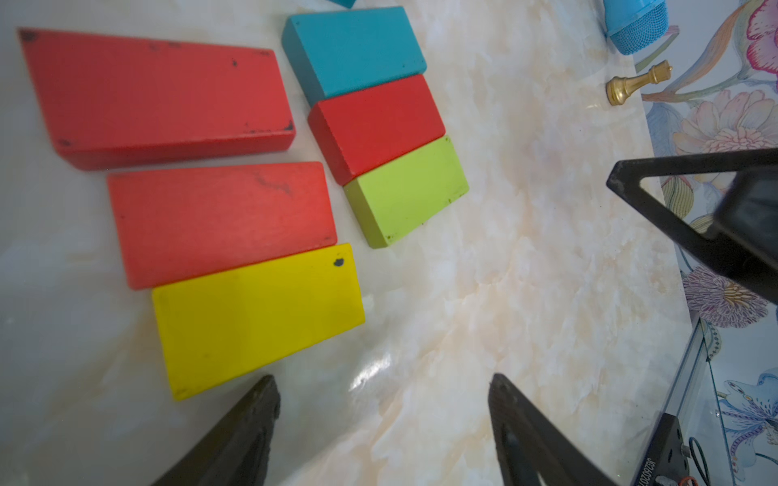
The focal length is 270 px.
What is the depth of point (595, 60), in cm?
29.0
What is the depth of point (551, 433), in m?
0.068
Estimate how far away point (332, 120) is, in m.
0.104
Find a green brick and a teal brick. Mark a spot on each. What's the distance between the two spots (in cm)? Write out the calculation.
Green brick: at (395, 196), depth ≈ 11.6 cm
Teal brick: at (349, 51), depth ≈ 11.0 cm
Gap in the image plane ≈ 5.7 cm
Depth gap = 11.6 - 11.0 = 0.6 cm
Total distance = sqrt(gap in the image plane^2 + depth gap^2) = sqrt(5.7^2 + 0.6^2) = 5.7 cm
